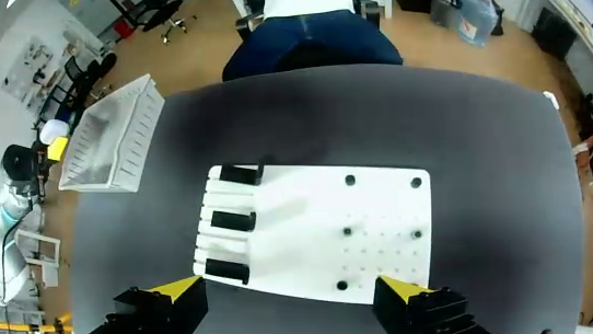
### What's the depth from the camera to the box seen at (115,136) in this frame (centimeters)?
Maybe 45.0 centimeters.

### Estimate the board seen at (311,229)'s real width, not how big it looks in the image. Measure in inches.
About 6.3 inches.

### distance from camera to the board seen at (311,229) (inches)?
Depth: 10.6 inches.

